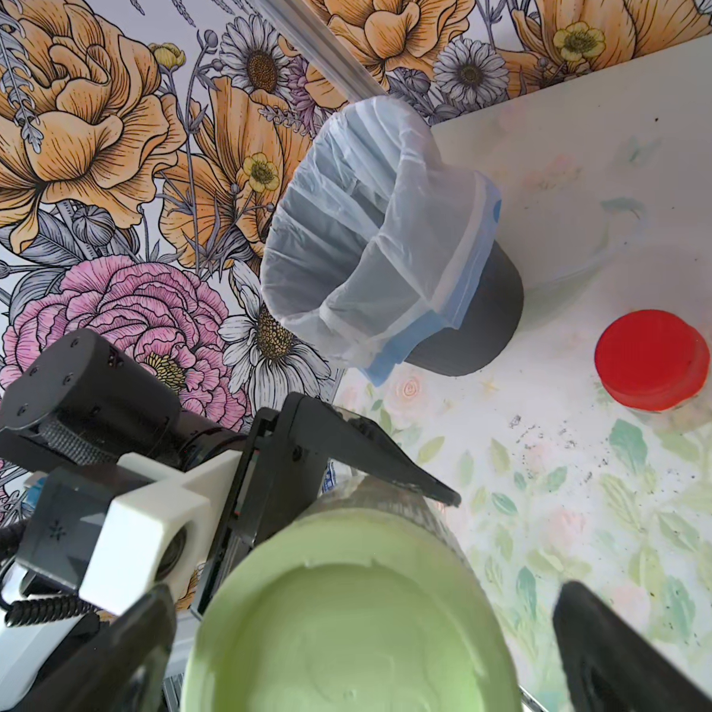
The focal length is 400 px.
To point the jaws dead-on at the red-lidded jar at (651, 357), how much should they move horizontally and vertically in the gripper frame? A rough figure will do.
Right 21 cm, down 4 cm.
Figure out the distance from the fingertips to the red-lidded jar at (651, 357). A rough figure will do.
About 30 cm.
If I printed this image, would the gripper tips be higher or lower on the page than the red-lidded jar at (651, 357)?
Lower.
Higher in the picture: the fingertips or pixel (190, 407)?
Pixel (190, 407).
